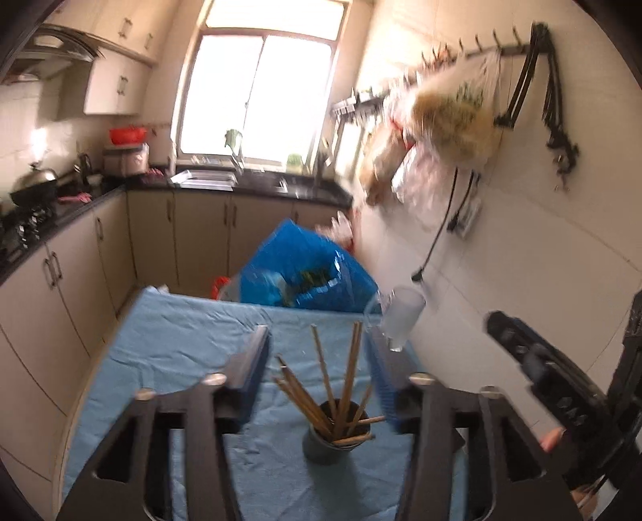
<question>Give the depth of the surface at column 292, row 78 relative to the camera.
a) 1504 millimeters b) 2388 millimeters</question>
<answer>a</answer>
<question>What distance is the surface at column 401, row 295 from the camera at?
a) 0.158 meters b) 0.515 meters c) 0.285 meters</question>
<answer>b</answer>
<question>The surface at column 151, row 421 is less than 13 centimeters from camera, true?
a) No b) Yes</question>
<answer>b</answer>
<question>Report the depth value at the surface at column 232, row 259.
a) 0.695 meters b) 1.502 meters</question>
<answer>b</answer>
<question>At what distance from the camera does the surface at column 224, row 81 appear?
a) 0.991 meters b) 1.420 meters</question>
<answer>b</answer>
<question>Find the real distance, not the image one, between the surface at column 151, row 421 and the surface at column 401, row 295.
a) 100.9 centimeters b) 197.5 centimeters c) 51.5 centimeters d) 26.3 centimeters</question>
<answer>c</answer>
